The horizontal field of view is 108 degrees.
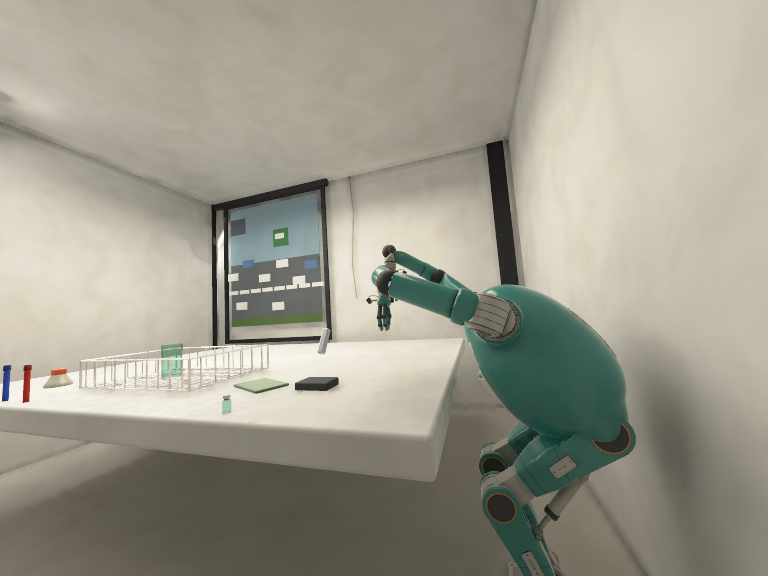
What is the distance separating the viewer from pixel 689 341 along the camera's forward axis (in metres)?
0.69

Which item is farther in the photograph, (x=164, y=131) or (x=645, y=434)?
(x=164, y=131)

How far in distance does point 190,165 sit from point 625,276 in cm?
374.6

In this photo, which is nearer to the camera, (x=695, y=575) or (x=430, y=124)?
(x=695, y=575)

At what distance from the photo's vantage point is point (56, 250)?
243.5 centimetres

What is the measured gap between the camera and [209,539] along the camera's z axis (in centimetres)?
129.6

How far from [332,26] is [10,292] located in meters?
3.09

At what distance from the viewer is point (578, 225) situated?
1306mm

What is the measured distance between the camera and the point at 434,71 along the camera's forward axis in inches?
78.98

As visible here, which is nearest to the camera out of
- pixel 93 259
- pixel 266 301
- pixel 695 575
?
pixel 695 575

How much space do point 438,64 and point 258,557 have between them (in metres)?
2.96

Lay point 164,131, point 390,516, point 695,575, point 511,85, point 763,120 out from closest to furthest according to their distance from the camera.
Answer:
point 763,120, point 695,575, point 390,516, point 511,85, point 164,131

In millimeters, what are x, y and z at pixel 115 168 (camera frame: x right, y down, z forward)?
(-2802, -1247, 2907)

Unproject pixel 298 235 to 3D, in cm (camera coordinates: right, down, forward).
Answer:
(-108.4, -66.5, 353.1)

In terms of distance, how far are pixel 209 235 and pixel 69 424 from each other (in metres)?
3.43

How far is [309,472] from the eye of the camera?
1.81m

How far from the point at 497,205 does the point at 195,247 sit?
3758 mm

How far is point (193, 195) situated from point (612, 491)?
4753 mm

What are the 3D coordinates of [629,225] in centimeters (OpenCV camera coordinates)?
(79.2, -20.2, 89.9)

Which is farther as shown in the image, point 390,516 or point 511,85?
point 511,85

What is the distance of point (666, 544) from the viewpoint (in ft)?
2.84

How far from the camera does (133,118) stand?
2.26m

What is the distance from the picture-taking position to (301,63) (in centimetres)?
187.4
